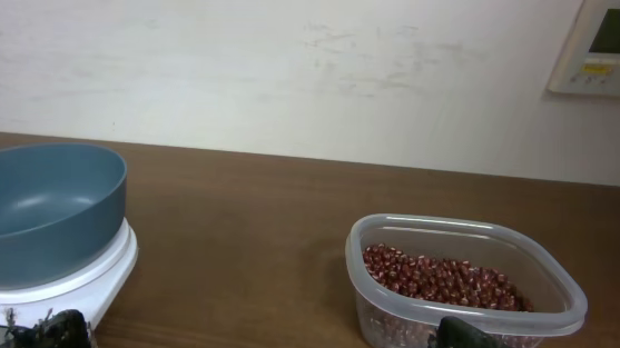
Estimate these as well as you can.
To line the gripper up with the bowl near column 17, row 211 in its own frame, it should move 24.7 centimeters left and 8.8 centimeters down.
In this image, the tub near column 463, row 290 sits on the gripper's right.
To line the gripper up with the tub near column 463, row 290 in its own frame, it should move 16.2 centimeters right and 11.9 centimeters down.
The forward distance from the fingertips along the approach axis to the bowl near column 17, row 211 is 24.6 centimeters.
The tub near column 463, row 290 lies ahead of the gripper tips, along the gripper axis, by 16.6 centimeters.
